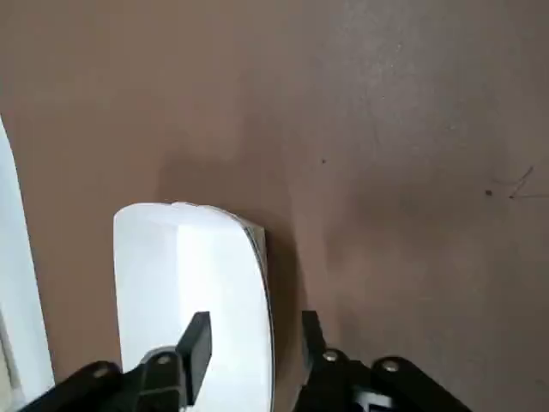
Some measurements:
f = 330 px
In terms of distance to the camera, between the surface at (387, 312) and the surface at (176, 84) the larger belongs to the surface at (176, 84).
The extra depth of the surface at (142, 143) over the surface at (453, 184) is 8.6 cm.
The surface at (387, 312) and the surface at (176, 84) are 19.7 cm apart.
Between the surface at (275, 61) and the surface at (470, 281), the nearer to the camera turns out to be the surface at (470, 281).
